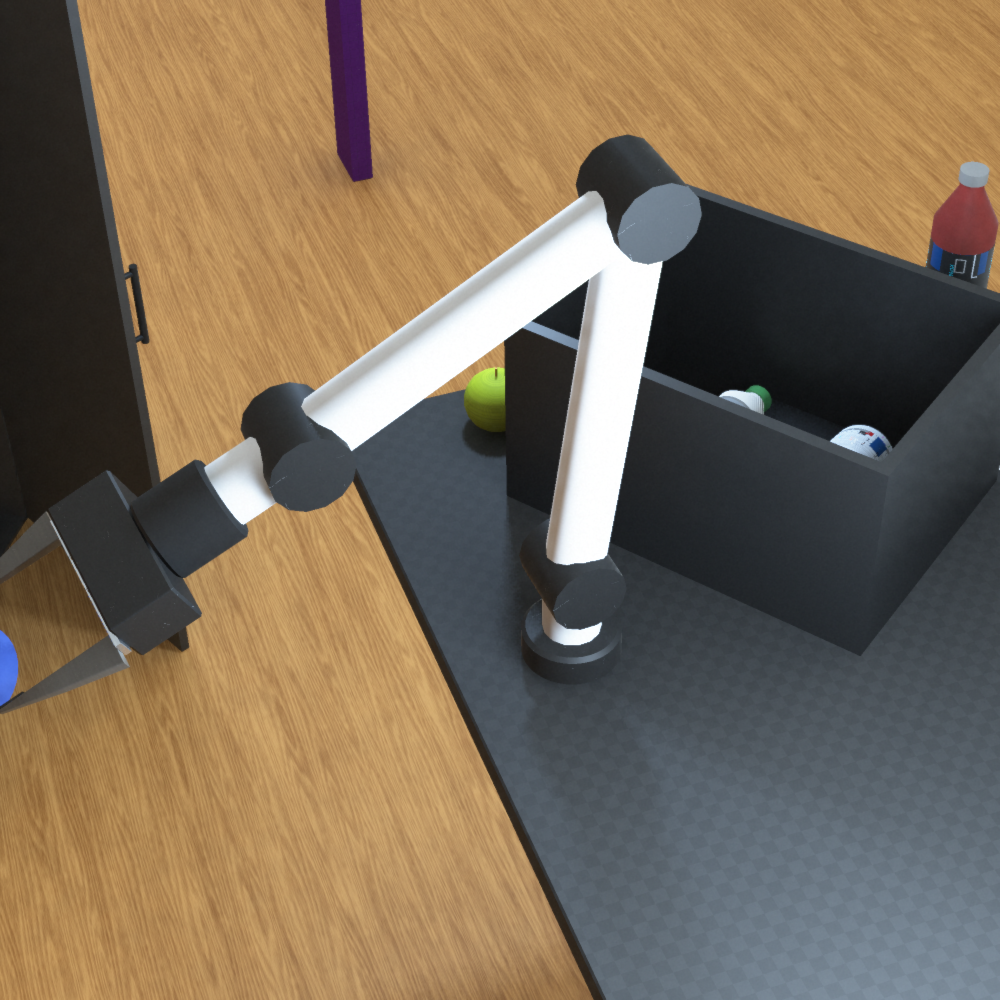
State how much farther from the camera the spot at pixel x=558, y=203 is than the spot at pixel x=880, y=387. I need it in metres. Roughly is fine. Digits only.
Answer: 1.8
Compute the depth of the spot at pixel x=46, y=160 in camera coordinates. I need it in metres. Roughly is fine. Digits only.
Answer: 2.4
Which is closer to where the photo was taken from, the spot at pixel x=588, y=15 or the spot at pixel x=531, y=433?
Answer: spot at pixel x=531, y=433
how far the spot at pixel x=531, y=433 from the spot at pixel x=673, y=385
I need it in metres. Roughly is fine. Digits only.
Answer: 0.2
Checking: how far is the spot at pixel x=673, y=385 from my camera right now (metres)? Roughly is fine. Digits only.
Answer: 1.7
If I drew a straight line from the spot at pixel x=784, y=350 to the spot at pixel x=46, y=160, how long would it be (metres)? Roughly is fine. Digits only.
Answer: 1.0
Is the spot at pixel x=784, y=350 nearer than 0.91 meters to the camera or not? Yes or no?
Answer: no
